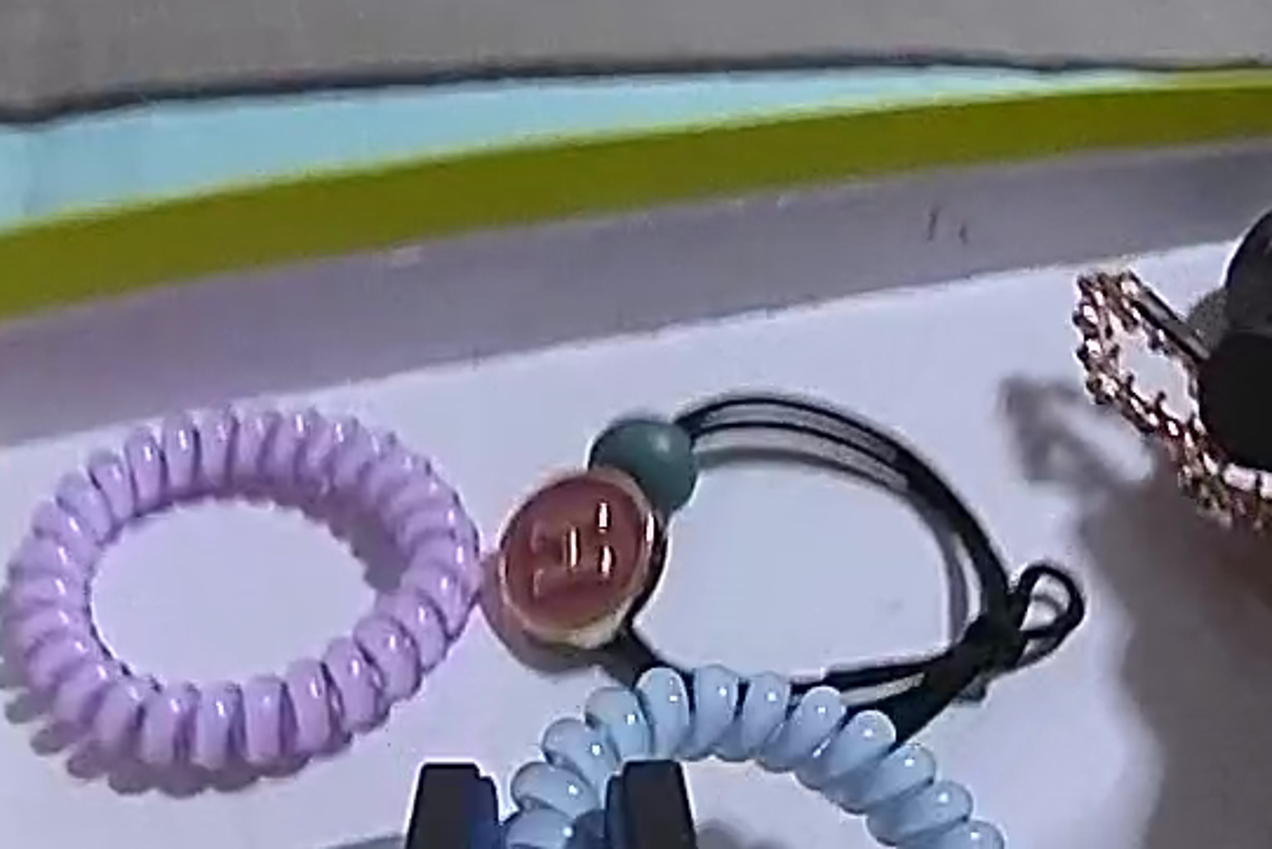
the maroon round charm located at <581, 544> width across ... 1.8 centimetres
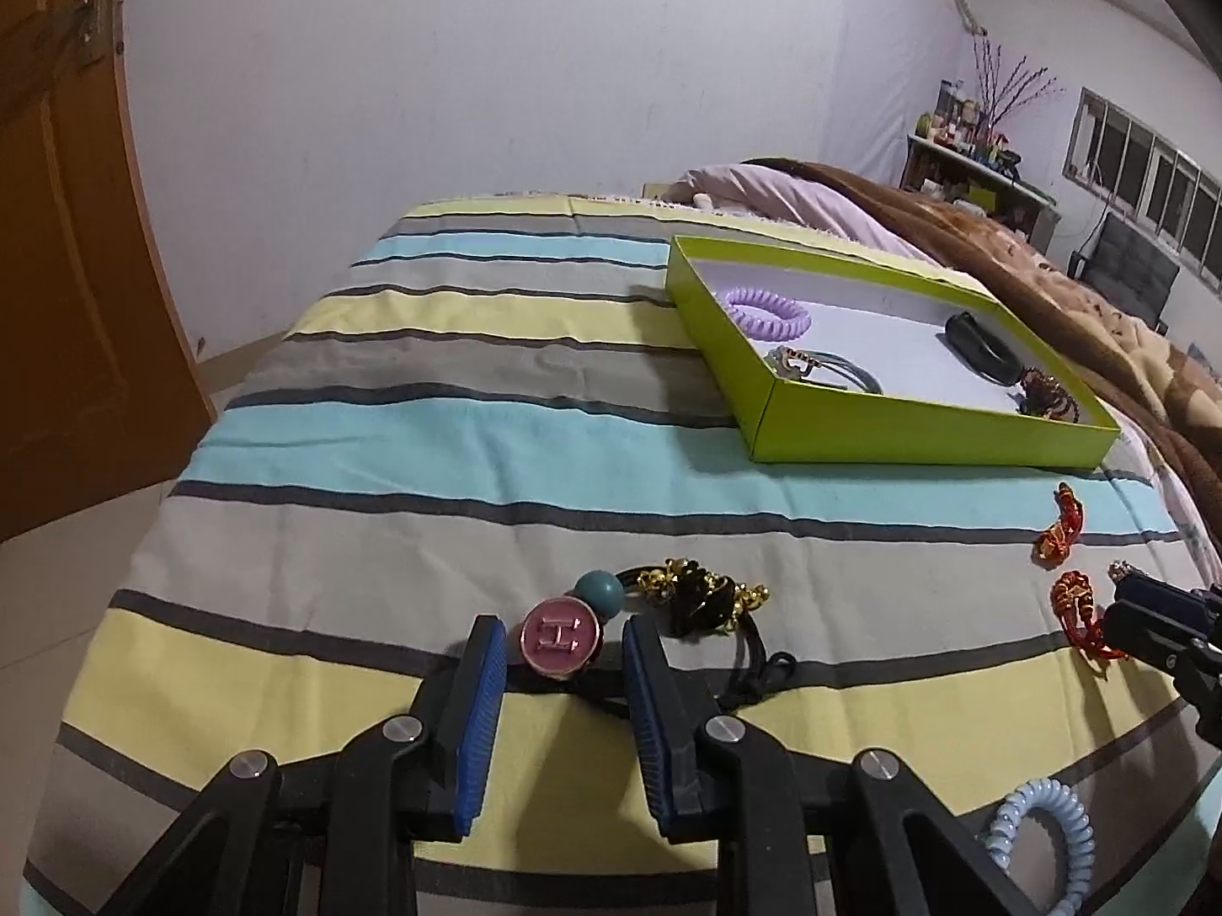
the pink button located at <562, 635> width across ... 2.0 centimetres
